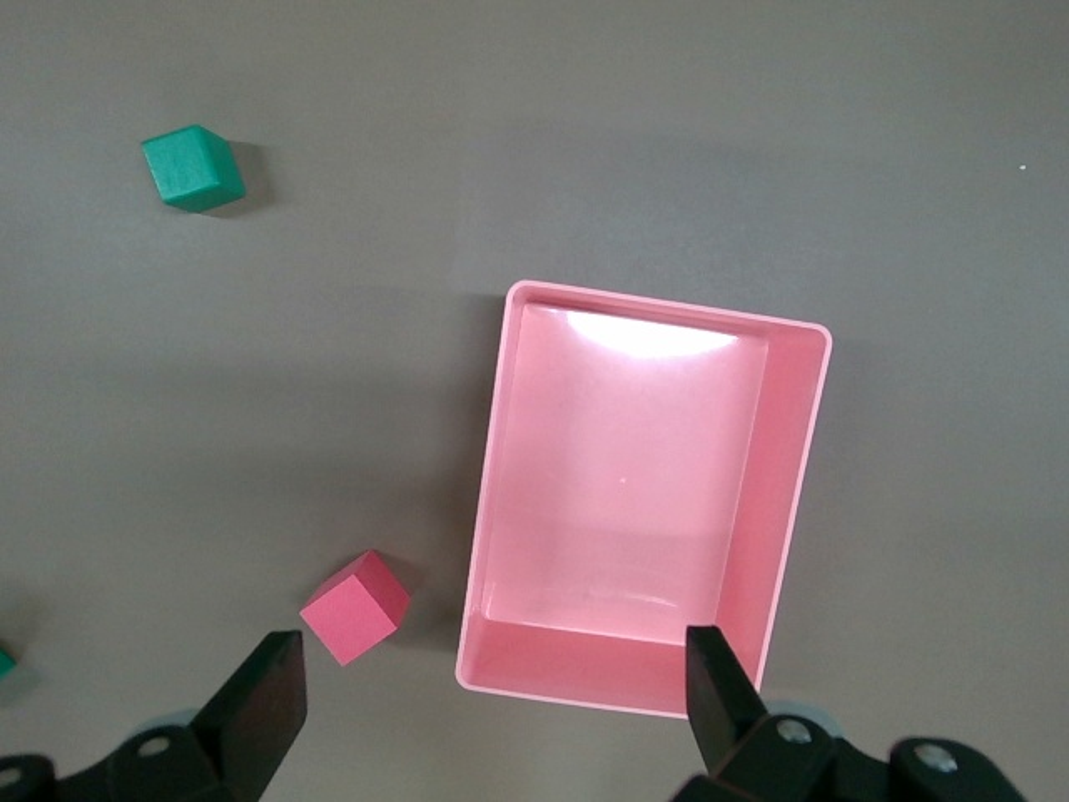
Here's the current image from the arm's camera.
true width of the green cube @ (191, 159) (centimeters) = 6.3
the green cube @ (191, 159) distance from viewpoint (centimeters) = 50.0
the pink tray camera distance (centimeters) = 57.6
